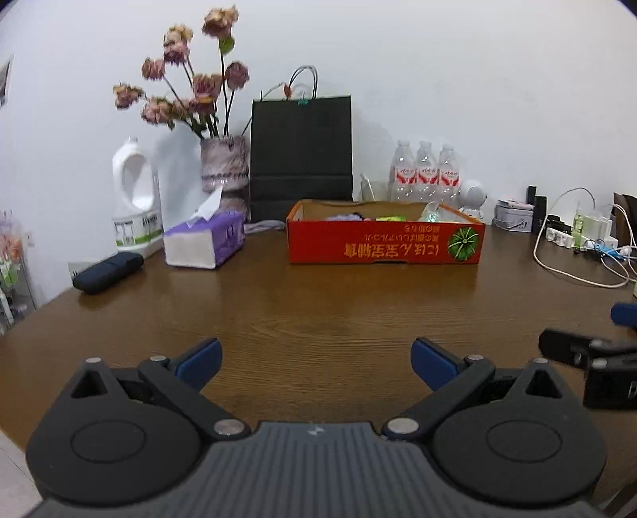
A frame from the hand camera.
- Camera-to-point at <467, 258> range in cm?
- Approximately 45.0 centimetres.
- Camera-to-point at <458, 289> range in cm?
- Approximately 36.9 centimetres.
- Camera-to-point at <362, 110> range in cm?
- Approximately 72.3 centimetres.
- Camera-to-point at <309, 295> range in cm?
- Approximately 36.6 centimetres.
- Camera-to-point at <458, 147> range in cm?
- Approximately 72.2 centimetres.
- Camera-to-point at <211, 383> range in cm?
- Approximately 21.5 centimetres.
- Tell me the distance between the camera and the point at <393, 49>. I need it in cm.
- Around 64.5 centimetres.
